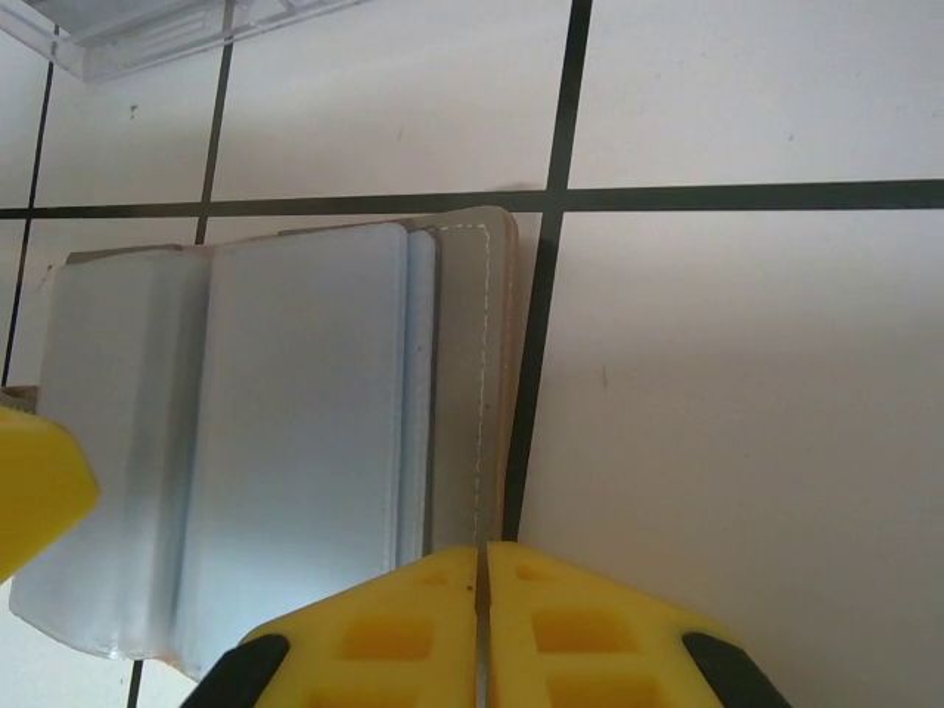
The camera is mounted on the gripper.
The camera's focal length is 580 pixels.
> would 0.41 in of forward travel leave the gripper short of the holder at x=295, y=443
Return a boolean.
true
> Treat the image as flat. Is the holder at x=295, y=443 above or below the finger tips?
above
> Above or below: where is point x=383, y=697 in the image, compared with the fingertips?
below
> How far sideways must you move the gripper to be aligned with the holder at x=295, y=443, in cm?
left by 4 cm
